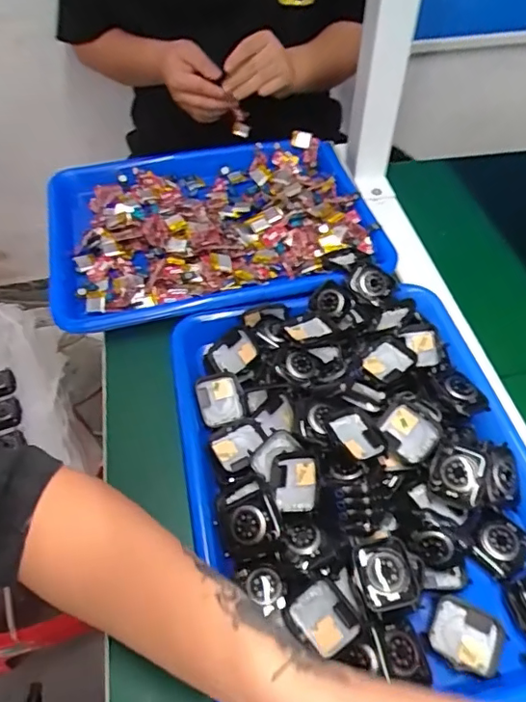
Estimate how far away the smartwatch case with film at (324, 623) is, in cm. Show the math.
Edge pixels: (304, 590), (347, 646)
Physical span ≈ 4.3 cm
Span in pixels = √((347 - 304)² + (646 - 590)²) = 71 px
Focal length ≈ 540 px
Depth = focal length · physical span / span in pixels = 540 · 4.3 / 71 = 32.7 cm
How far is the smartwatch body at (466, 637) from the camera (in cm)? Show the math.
Edge pixels: (429, 627), (502, 649)
Physical span ≈ 4.8 cm
Span in pixels = √((502 - 429)² + (649 - 627)²) = 76 px
Depth = focal length · physical span / span in pixels = 540 · 4.8 / 76 = 34.1 cm
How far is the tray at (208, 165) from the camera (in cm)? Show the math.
Edge pixels: (49, 298), (387, 236)
Physical span ≈ 37.9 cm
Span in pixels = √((387 - 49)² + (298 - 236)²) = 344 px
Depth = focal length · physical span / span in pixels = 540 · 37.9 / 344 = 59.5 cm
